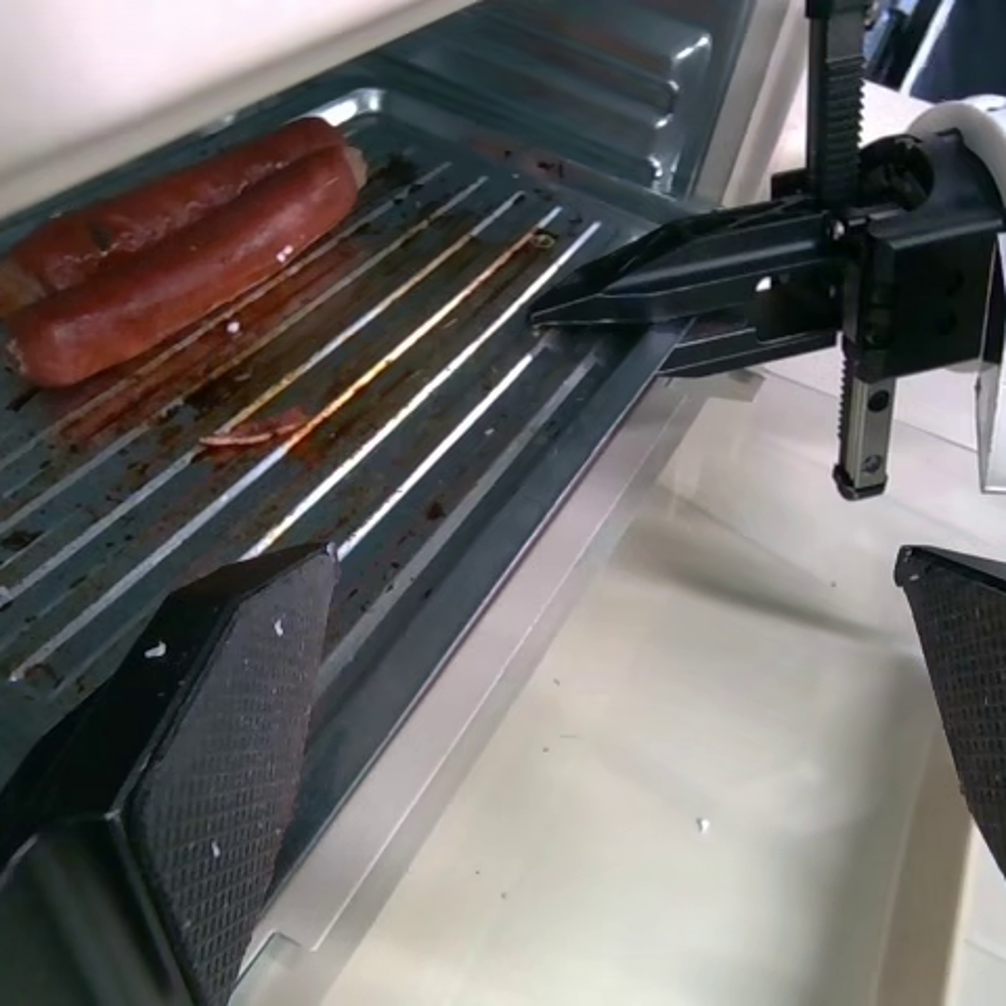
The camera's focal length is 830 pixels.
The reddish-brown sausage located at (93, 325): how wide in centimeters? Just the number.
1.8
